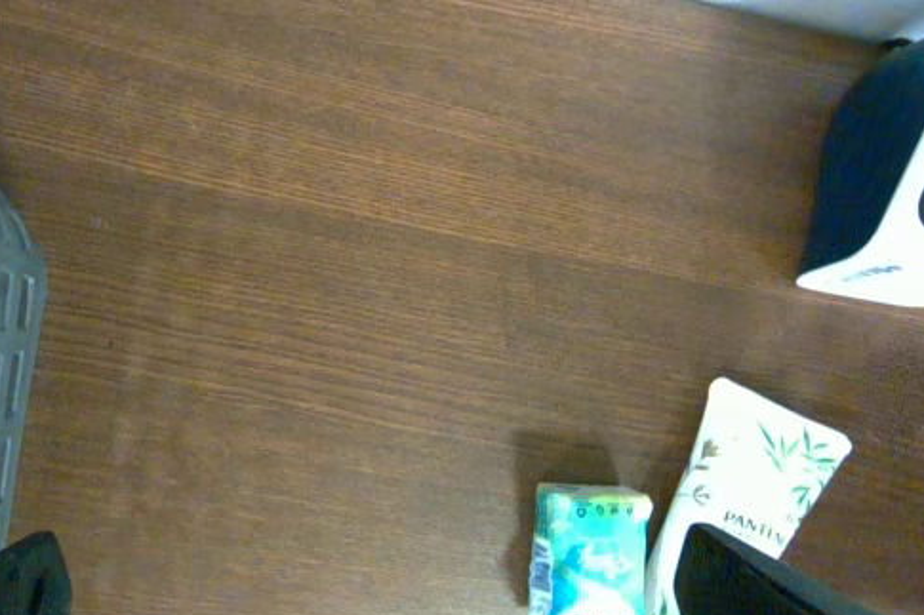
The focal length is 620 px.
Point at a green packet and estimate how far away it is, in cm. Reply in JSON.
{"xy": [589, 541], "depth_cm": 29.8}
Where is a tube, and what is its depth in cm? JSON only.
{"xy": [766, 457], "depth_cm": 31.0}
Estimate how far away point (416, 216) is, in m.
0.322
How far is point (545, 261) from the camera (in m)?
0.329
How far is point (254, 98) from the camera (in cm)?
31.4
